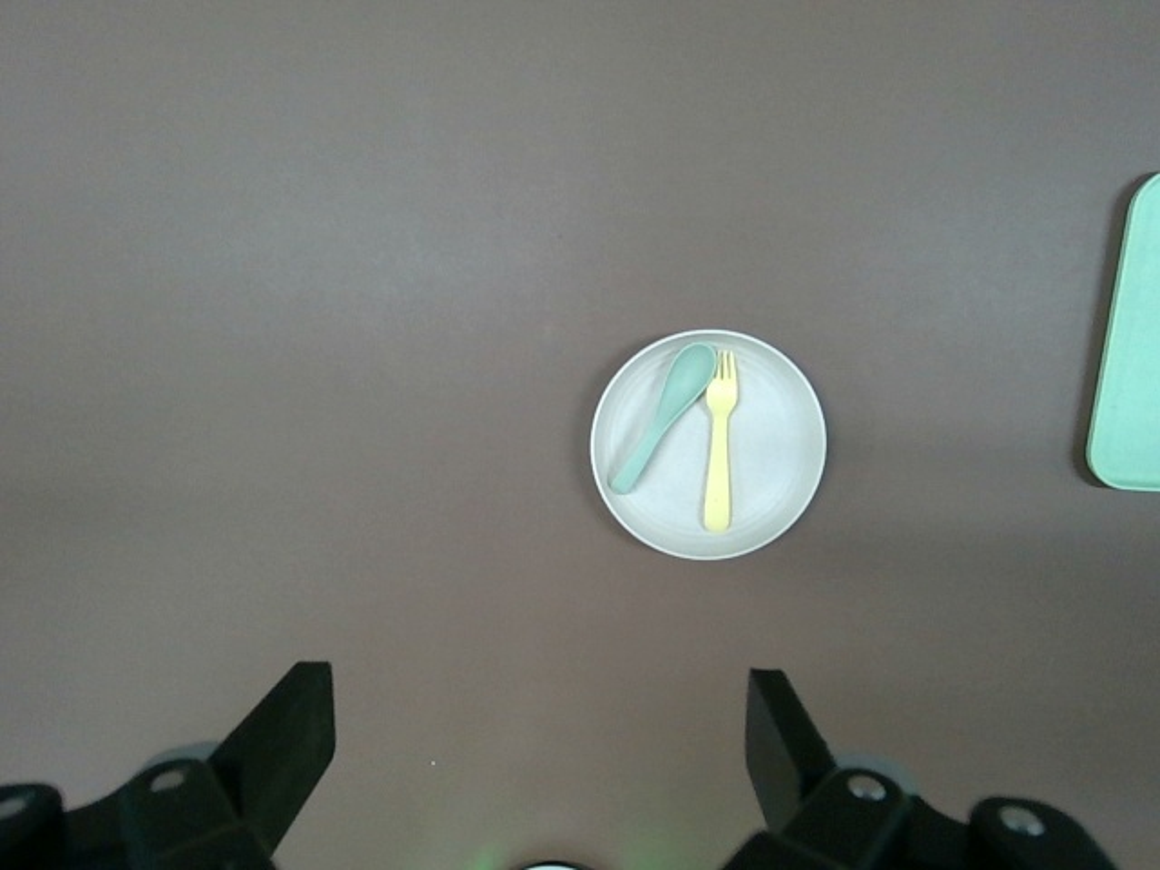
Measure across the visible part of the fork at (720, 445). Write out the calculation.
Actual size: about 15.8 cm
Edge pixels: (719, 532), (722, 352)
Size in the image = sqrt((722 - 719)^2 + (532 - 352)^2) = 180 px
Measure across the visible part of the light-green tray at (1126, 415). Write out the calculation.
Actual size: about 21.8 cm
Edge pixels: (1123, 231), (1123, 488)
Size in the image = 488 - 231 = 257 px
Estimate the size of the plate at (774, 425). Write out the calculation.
Actual size: about 20.4 cm
Edge pixels: (589, 444), (825, 444)
Size in the image = 825 - 589 = 236 px
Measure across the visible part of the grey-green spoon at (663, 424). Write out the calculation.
Actual size: about 14.1 cm
Edge pixels: (631, 488), (705, 344)
Size in the image = sqrt((705 - 631)^2 + (488 - 344)^2) = 162 px
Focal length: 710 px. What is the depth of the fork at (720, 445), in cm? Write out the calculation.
Distance from the camera = focal length * actual size / size in the image = 710 * 15.8 / 180 = 62.3 cm
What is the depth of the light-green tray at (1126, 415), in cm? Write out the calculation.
Distance from the camera = focal length * actual size / size in the image = 710 * 21.8 / 257 = 60.2 cm
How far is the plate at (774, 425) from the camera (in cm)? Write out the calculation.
Distance from the camera = focal length * actual size / size in the image = 710 * 20.4 / 236 = 61.4 cm
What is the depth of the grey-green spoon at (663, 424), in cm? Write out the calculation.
Distance from the camera = focal length * actual size / size in the image = 710 * 14.1 / 162 = 61.8 cm
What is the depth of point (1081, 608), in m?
0.629
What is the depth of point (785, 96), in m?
0.574
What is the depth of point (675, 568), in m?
0.642
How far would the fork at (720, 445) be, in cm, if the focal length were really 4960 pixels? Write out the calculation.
Distance from the camera = focal length * actual size / size in the image = 4960 * 15.8 / 180 = 435.4 cm
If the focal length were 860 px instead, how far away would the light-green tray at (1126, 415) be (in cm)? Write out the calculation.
Distance from the camera = focal length * actual size / size in the image = 860 * 21.8 / 257 = 72.9 cm
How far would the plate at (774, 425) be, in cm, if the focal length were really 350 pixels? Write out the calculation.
Distance from the camera = focal length * actual size / size in the image = 350 * 20.4 / 236 = 30.3 cm
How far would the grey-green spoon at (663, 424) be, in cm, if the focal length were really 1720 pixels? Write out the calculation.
Distance from the camera = focal length * actual size / size in the image = 1720 * 14.1 / 162 = 149.7 cm
